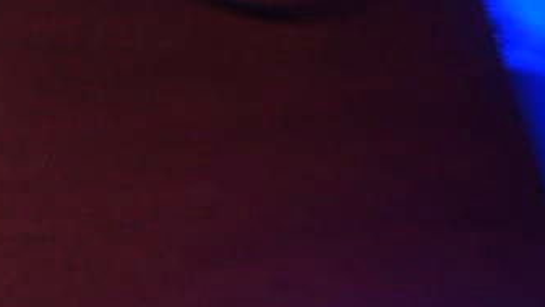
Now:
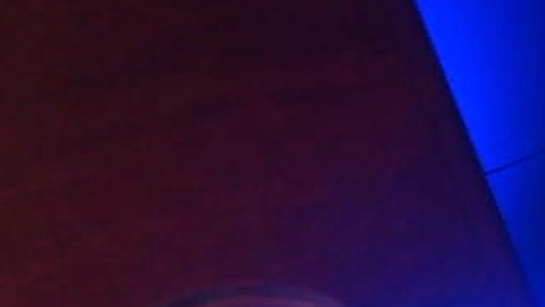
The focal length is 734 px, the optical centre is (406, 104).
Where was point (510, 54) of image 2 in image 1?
out of view
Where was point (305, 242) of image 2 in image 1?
out of view
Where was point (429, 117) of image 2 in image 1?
out of view
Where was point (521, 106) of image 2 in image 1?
out of view
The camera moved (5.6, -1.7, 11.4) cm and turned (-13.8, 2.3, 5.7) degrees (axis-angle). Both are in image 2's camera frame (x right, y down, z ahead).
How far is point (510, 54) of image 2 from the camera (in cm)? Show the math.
In image 1: out of view, so can't triangulate
Depth ≈ 125.2 cm
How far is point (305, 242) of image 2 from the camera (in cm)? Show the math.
In image 1: out of view, so can't triangulate
Depth ≈ 23.8 cm
